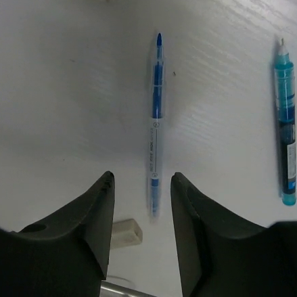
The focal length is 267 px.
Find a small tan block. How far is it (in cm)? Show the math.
Location: (126, 233)
Opposite edges: (122, 219), (127, 246)
Span in pixels = √((127 - 122)² + (246 - 219)²) = 27 px
Physical span ≈ 2.4 cm
Depth = focal length × physical span / span in pixels = 267 × 2.4 / 27 = 23.7 cm
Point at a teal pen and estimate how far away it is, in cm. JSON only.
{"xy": [285, 134], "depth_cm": 15.7}
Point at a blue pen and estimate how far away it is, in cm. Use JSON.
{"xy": [156, 121], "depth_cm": 15.7}
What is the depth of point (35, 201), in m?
0.213
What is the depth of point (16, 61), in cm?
14.5
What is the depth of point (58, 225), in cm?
7.6
